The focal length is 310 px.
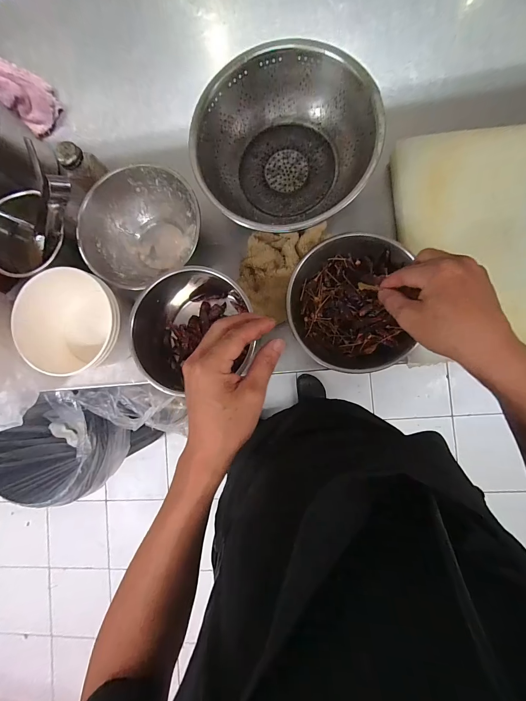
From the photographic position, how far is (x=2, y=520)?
1479mm

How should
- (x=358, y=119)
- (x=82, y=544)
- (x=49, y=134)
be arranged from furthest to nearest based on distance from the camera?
(x=82, y=544) > (x=49, y=134) > (x=358, y=119)

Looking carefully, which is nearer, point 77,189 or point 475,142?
point 475,142

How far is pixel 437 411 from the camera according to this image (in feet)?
4.02

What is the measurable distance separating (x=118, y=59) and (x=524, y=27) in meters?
0.61

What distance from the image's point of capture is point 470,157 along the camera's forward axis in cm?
40.3

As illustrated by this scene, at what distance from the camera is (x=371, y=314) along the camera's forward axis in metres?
0.40

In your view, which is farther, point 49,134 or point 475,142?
point 49,134

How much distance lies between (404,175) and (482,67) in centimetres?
21.0

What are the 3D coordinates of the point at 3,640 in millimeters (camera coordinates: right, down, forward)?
(-1233, 1376, 1459)

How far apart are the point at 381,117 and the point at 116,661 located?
599 mm

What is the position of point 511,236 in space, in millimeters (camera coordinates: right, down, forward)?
(321, -148, 397)

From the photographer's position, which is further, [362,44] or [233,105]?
[362,44]

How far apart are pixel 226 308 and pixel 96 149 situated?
1.137ft

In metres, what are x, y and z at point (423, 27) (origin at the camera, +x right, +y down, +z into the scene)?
(0.240, -0.483, 0.459)

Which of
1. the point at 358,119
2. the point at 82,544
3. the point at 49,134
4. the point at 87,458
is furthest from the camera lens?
the point at 82,544

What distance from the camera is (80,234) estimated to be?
1.393 ft

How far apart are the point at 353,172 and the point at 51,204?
376mm

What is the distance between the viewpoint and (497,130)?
0.40 m

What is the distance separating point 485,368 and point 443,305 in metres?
0.06

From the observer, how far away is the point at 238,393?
10.02 inches

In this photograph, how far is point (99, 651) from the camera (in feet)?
0.88

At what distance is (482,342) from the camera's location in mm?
257
